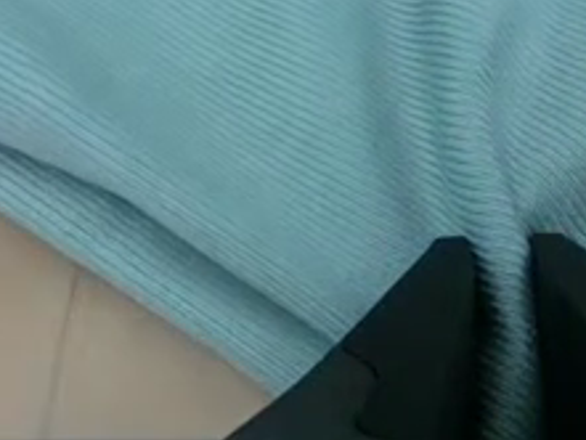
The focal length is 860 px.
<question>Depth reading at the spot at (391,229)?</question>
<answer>11.4 centimeters</answer>
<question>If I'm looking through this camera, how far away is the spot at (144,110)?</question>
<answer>12.8 centimeters</answer>
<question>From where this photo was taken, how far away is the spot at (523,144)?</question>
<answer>11.3 centimeters</answer>
